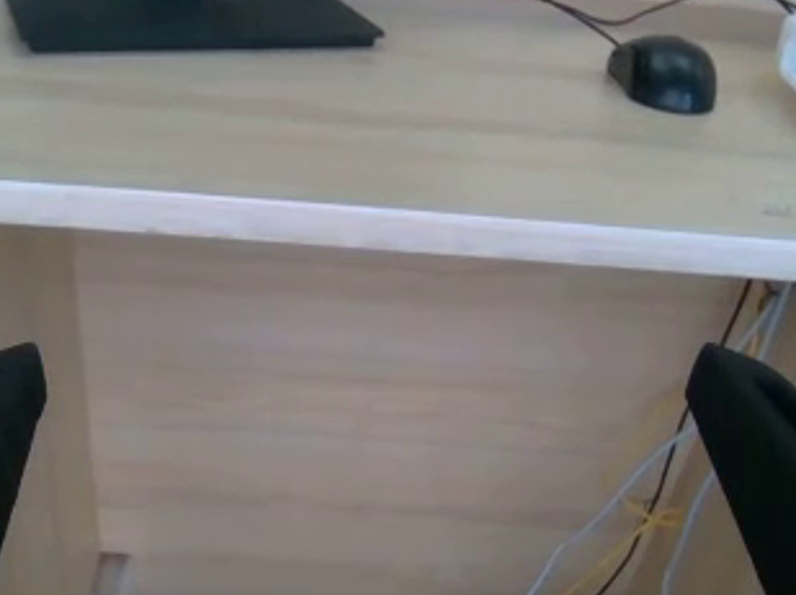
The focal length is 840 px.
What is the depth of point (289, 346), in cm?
94.5
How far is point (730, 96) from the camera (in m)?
0.52
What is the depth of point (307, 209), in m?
0.33
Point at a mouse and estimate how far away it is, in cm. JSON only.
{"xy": [663, 70], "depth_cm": 49.2}
